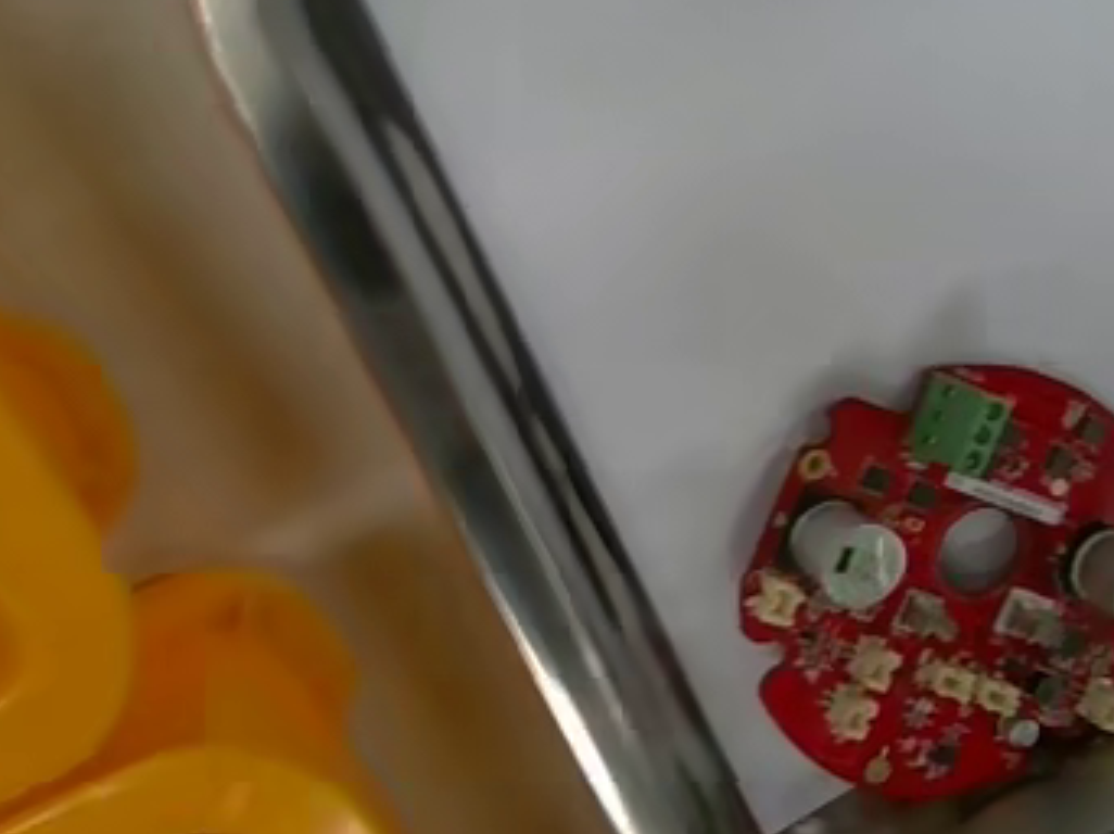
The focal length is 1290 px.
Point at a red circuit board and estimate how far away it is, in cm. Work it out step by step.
Position in the image: (936, 685)
Endpoints: (892, 795), (1013, 368)
Size in the image = sqrt((1013 - 892)**2 + (795 - 368)**2) = 444 px
Real size ~ 9.1 cm
Depth = focal length * real size / size in the image = 1290 * 9.1 / 444 = 26.4 cm
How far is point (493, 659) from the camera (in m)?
0.258
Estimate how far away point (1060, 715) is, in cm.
26.3
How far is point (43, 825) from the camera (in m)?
0.180
